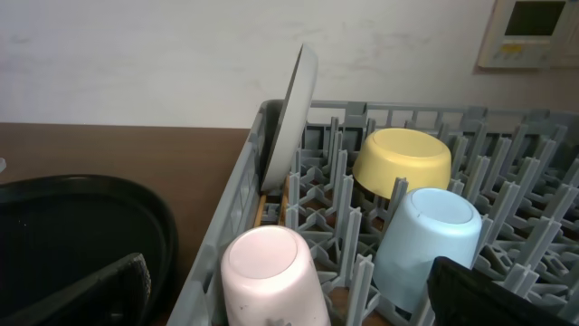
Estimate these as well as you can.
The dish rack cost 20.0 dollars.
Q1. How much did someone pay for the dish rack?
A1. The dish rack cost 20.0 dollars.

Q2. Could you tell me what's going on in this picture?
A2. A grey dish rack holding upside-down pastel cups and a leaning white dish sits on a brown table beside a round black tray, with a white wall behind.

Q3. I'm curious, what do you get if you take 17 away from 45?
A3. 28

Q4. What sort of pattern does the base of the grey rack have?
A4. It has an open lattice pattern with rows of upright prongs.

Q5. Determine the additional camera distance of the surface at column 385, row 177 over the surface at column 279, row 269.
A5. by 152 mm

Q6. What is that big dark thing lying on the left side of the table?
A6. It is a round black tray or plate with a raised rim.

